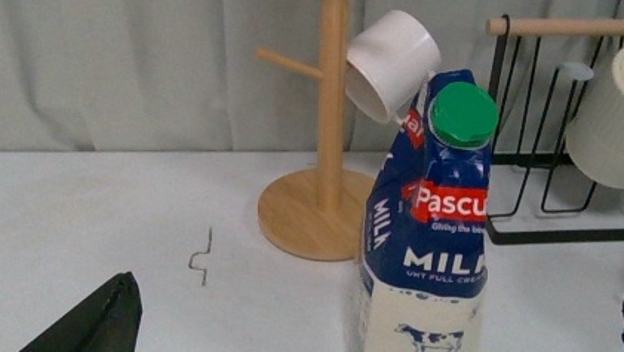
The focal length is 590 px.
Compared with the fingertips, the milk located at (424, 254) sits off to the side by 1.7 inches to the right.
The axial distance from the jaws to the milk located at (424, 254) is 5.8 inches.
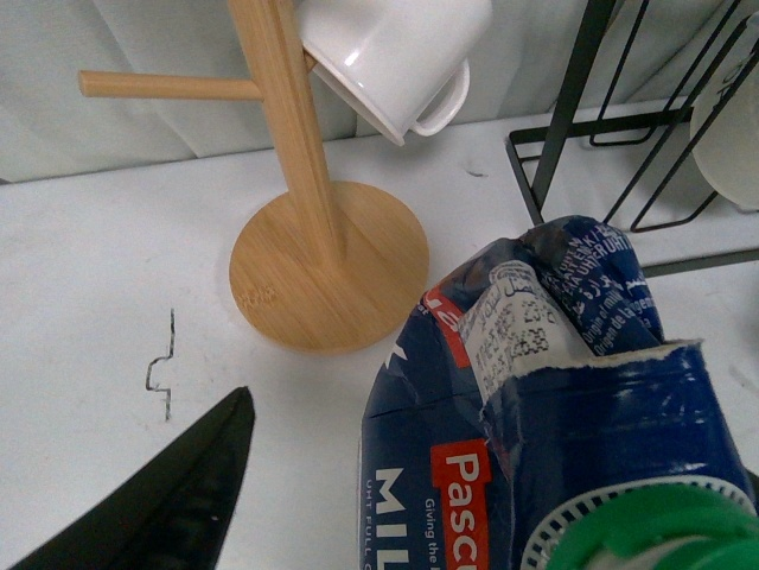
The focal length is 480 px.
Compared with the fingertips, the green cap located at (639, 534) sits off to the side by 0.7 inches to the right.
